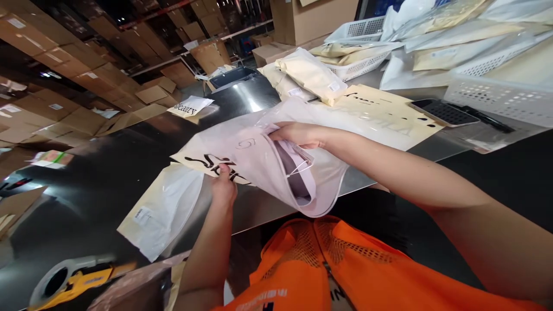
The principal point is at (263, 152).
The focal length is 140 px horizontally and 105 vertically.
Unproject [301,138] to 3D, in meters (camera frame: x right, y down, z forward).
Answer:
(0.059, -0.029, 0.210)

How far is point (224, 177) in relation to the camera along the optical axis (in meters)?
0.29

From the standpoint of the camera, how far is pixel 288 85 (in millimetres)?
621

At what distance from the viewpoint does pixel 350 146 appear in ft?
0.66

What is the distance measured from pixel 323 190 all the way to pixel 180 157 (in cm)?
28.8

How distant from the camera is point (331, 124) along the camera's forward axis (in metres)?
0.46

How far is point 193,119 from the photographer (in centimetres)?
92.6

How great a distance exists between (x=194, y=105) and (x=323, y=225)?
105.5 centimetres

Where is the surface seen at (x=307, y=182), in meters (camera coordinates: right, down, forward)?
(0.070, 0.061, 0.215)

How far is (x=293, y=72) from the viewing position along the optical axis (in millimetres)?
522

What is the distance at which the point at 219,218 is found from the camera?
11.12 inches

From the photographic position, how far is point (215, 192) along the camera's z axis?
0.29m

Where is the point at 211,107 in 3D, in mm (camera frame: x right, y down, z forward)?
(-357, -409, 935)

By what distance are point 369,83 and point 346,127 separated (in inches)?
21.23

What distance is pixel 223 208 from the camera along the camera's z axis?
0.939 feet
